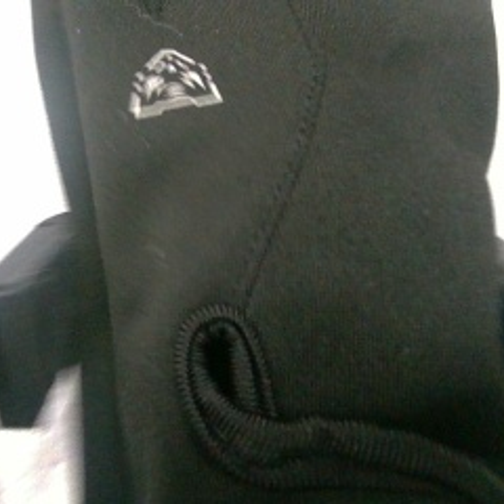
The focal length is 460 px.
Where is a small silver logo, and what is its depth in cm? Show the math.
Pixel: (173, 85)
Opposite edges: (133, 88), (209, 72)
Span in the image = sqrt((209 - 133)^2 + (88 - 72)^2) = 78 px
Actual span ≈ 1.4 cm
Distance from the camera = focal length * actual span / span in the image = 460 * 1.4 / 78 = 8.3 cm
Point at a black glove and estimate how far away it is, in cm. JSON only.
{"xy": [286, 253], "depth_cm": 7.4}
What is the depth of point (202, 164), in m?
0.081
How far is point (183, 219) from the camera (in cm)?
8.0
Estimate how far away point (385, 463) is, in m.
0.068
